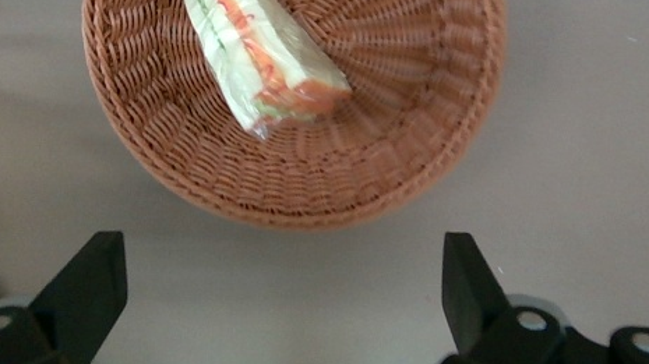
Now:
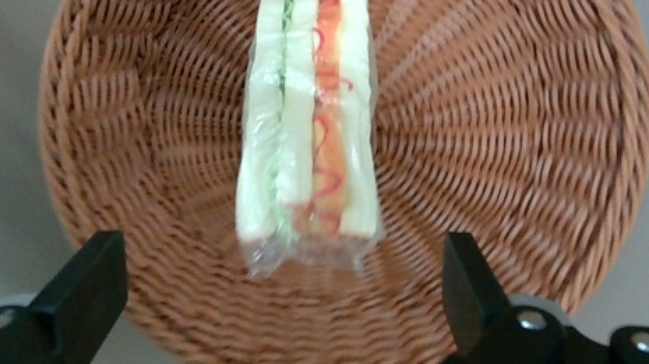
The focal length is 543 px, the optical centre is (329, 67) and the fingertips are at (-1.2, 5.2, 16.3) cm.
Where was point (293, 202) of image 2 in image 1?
[255, 94]
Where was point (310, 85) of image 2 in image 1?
[234, 33]
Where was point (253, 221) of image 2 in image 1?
[245, 117]
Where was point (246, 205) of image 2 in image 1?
[237, 112]
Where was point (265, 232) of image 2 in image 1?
[255, 119]
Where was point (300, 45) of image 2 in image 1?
[217, 16]
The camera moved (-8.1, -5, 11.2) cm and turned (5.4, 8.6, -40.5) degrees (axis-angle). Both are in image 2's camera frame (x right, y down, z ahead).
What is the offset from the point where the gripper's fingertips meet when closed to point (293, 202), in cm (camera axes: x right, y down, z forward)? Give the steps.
Match in image 1: (255, 94)
Lens distortion: small
With the camera's turn undone = (255, 94) rotated by (-5.4, -8.6, 40.5) degrees = (158, 58)
Parallax in y = 58 - 202 = -144 px
Pixels from centre = 58 - 67 = -9 px
Depth = (focal length * move down - pixels from centre * move ahead) / parallax = (543 * (-5) - (-9) * 11.2) / (-144) = (-2715 - (-100.8)) / (-144) = -2614.2 / (-144) = 18.2 cm
Right of the camera = (x - centre x) * depth / focal length = (293 - 329) * 18.2 / 543 = -1.2 cm
Down from the camera = (y - centre y) * depth / focal length = (202 - 67) * 18.2 / 543 = 4.5 cm
From the fingertips = (right, down, depth) - fingertips = (-1.2, 4.5, 18.2) - (-1.2, 5.2, 16.3) = (0.0, -0.7, 1.9) cm
Would the fingertips close on that exact spot? no
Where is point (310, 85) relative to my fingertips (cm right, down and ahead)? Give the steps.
Match in image 1: (234, 33)
Lens distortion: small
With the camera's turn undone = (234, 33) rotated by (-5.4, -8.6, 40.5) degrees = (184, -3)
Parallax in x = 184 - 310 = -126 px
Pixels from centre = 184 - 329 = -145 px
Depth = (focal length * move right - pixels from centre * move ahead) / parallax = (543 * (-8.1) - (-145) * 11.2) / (-126) = (-4398.3 - (-1624)) / (-126) = -2774.3 / (-126) = 22.0 cm
Right of the camera = (x - centre x) * depth / focal length = (310 - 329) * 22.0 / 543 = -0.8 cm
Down from the camera = (y - centre y) * depth / focal length = (85 - 67) * 22.0 / 543 = 0.7 cm
From the fingertips = (right, down, depth) - fingertips = (-0.8, 0.7, 22.0) - (-1.2, 5.2, 16.3) = (0.4, -4.5, 5.7) cm
Would the fingertips close on that exact spot? no
